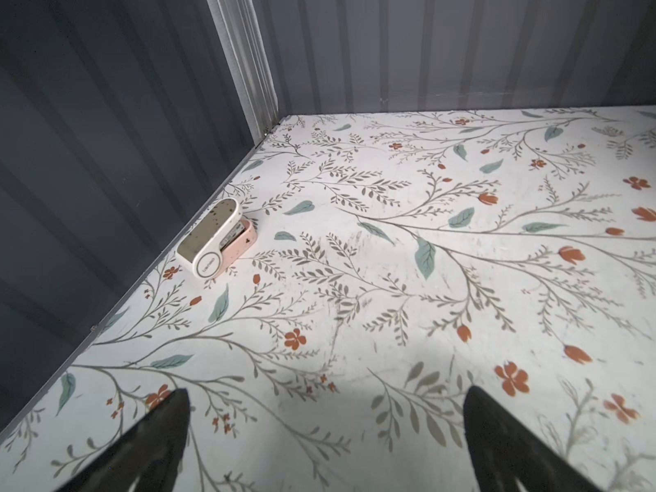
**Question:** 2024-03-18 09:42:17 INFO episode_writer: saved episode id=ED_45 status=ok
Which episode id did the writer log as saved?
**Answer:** It's ED_45

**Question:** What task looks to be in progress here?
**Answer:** Probably the gripper is about to approach or pick up the lone item on the surface, though nothing is held yet.

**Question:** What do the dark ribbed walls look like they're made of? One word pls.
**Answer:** Metal

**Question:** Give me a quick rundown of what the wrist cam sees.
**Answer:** A small pink and white device sits near the left edge of a pale surface printed with vines, leaves and orange-red flowers. Dark grey ribbed panels rise along the left and back, and two dark, blurry gripper fingers show at the bottom. The rest of the surface is clear.

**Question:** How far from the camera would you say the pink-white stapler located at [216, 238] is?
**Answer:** It's roughly 21.9 cm from the lens.

